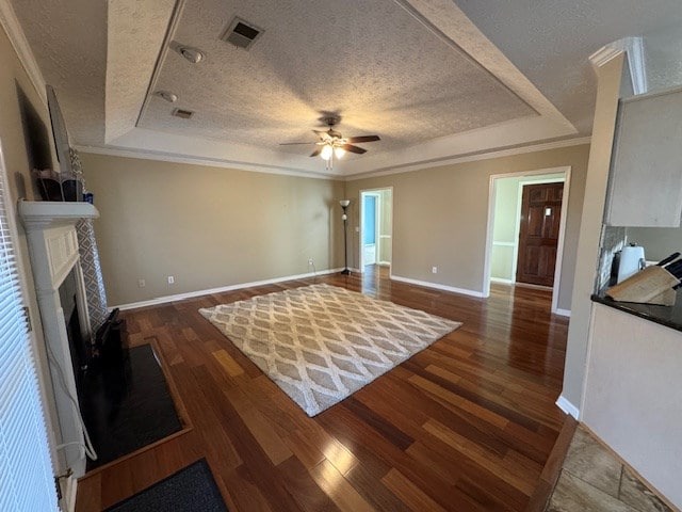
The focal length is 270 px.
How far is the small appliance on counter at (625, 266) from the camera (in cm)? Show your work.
Endpoints: (643, 247), (611, 285)
True size ≈ 34.6 cm
Apparent size = √((643 - 611)² + (285 - 247)²) = 50 px
Distance from the camera = focal length · true size / apparent size = 270 · 34.6 / 50 = 186.8 cm
